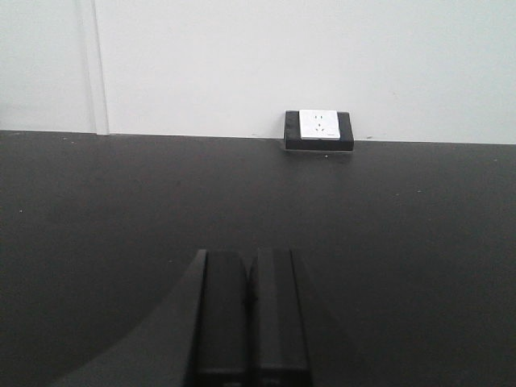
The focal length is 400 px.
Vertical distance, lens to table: 25.6 centimetres.
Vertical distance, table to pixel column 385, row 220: 0.0 centimetres.
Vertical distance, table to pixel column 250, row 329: 19.5 centimetres.
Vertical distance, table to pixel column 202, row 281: 19.4 centimetres.
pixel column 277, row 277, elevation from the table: 19.6 centimetres.
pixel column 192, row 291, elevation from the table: 19.5 centimetres.
